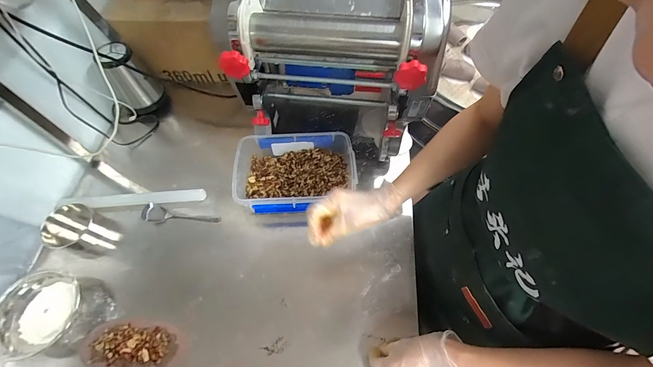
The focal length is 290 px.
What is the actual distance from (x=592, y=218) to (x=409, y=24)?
0.33m

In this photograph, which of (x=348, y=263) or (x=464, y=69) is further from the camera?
(x=464, y=69)

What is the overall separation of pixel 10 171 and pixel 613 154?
892 millimetres

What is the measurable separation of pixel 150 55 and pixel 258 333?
2.362ft

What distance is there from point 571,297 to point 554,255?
3.6cm

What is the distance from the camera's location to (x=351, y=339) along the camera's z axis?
1.752 ft

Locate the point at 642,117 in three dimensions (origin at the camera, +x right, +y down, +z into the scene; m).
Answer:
(0.204, -0.042, 0.188)

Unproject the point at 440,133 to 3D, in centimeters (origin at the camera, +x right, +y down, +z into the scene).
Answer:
(18.2, -8.0, 46.5)

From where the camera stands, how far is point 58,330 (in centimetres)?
54.3

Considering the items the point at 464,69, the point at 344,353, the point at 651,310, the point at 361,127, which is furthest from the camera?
the point at 464,69

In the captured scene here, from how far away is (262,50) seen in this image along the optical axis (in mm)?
488

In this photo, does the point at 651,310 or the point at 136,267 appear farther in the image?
the point at 136,267

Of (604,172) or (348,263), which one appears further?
(348,263)

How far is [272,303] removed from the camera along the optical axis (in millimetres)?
567

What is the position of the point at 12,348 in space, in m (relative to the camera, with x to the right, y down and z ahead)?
(-0.525, 0.276, 0.487)

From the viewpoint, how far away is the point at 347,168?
2.173ft

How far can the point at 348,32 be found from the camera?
45.4 cm

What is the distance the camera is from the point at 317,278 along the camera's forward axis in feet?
1.96

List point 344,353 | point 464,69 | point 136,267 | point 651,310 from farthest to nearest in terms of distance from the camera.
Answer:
point 464,69
point 136,267
point 344,353
point 651,310

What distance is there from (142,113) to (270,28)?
0.49 m

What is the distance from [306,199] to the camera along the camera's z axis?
58.5cm

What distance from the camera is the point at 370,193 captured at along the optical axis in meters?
0.43

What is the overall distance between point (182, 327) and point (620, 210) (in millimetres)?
634
